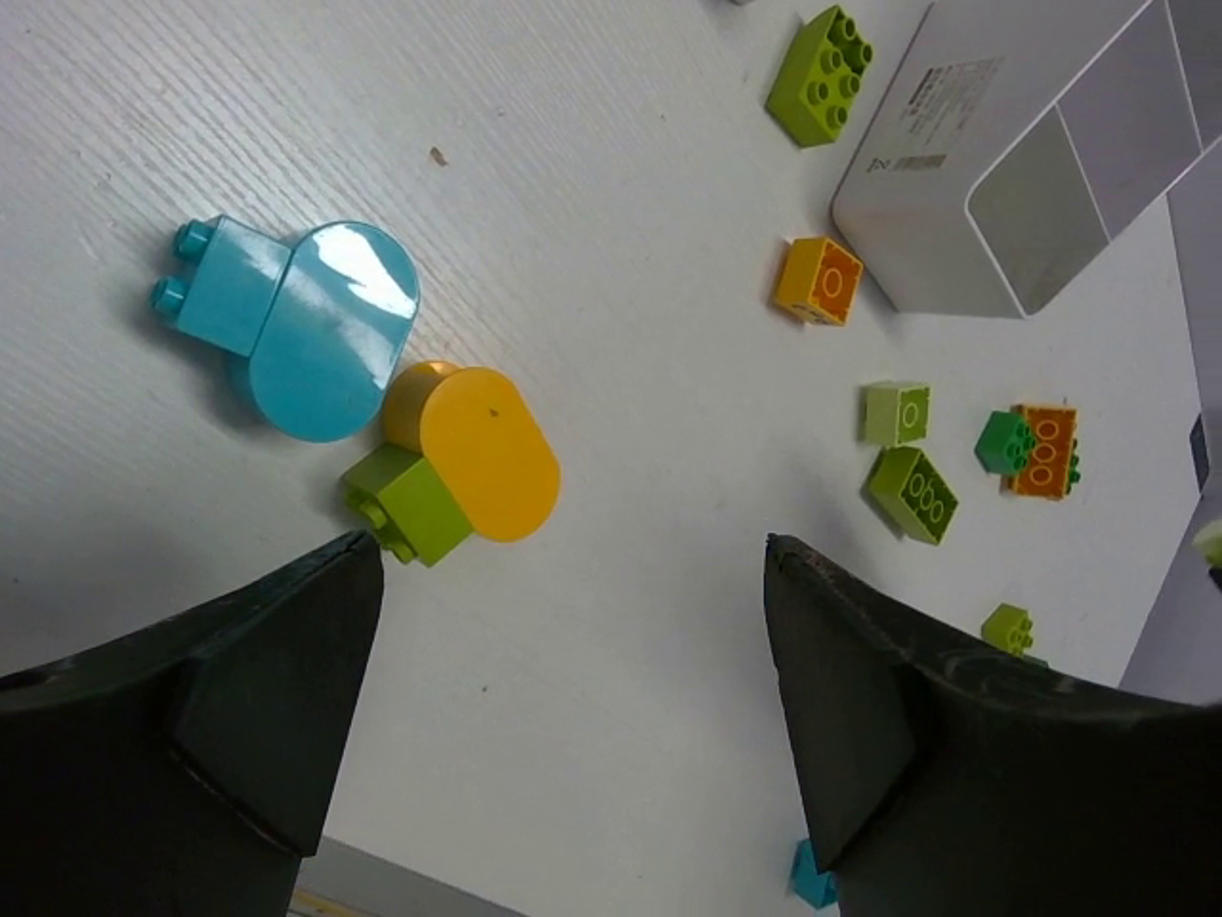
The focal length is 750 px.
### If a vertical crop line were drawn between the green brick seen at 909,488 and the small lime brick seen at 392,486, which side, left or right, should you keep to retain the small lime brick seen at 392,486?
left

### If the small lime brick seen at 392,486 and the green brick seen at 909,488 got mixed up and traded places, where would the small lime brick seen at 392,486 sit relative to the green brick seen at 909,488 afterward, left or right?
right

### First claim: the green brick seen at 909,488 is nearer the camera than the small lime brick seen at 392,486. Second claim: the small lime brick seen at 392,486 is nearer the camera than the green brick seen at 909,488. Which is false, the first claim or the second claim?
the first claim

